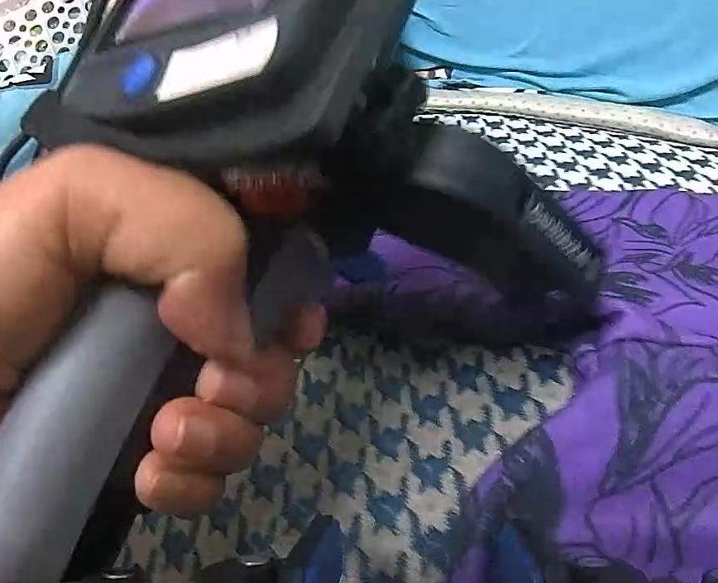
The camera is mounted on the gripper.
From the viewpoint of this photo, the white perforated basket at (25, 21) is 60.4 centimeters away.
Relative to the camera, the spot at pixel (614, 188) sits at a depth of 33.8 centimeters.
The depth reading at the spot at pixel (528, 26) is 48.7 centimeters.
